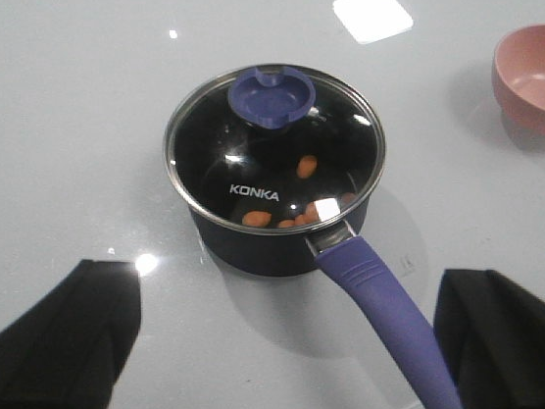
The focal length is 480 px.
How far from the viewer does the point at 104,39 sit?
584mm

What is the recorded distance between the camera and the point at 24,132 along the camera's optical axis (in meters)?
0.508

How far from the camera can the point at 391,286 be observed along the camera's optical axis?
0.966 feet

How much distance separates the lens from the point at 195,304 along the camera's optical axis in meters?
0.399

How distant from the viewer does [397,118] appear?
19.63 inches

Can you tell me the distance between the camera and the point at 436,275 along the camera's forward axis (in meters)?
0.400

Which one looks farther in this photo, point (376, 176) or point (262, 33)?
point (262, 33)

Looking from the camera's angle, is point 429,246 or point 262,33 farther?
point 262,33

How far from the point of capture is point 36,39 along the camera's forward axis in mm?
588

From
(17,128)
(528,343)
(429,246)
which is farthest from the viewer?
(17,128)

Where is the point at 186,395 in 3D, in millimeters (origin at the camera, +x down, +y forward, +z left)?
(140, 362, 63)

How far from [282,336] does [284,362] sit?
0.75 inches

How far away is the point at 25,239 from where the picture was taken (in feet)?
1.441

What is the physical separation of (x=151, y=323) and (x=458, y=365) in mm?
331

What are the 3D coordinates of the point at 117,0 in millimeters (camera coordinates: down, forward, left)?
(-264, 624, 201)

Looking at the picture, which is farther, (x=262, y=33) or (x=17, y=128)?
(x=262, y=33)

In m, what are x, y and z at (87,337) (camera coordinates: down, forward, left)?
(0.022, 0.082, 0.031)

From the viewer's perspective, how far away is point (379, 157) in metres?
0.359

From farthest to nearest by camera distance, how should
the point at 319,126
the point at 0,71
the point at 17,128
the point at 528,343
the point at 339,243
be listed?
1. the point at 0,71
2. the point at 17,128
3. the point at 319,126
4. the point at 339,243
5. the point at 528,343

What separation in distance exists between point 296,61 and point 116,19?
0.238 meters

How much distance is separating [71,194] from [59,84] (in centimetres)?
15.6

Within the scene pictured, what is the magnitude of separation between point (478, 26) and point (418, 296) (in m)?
0.366

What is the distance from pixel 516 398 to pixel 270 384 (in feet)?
1.021
